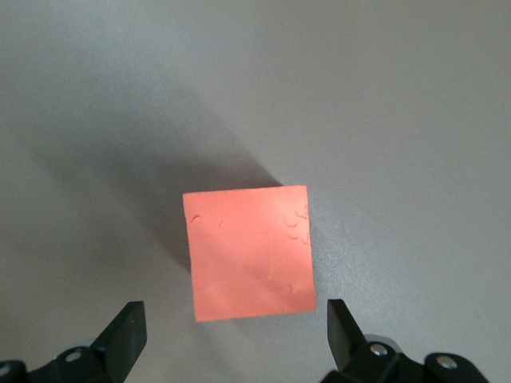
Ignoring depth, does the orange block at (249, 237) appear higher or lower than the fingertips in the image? Higher.
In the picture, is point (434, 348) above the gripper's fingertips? No.
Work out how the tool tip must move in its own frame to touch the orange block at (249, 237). Right 0.7 centimetres, up 4.0 centimetres, back 1.2 centimetres.
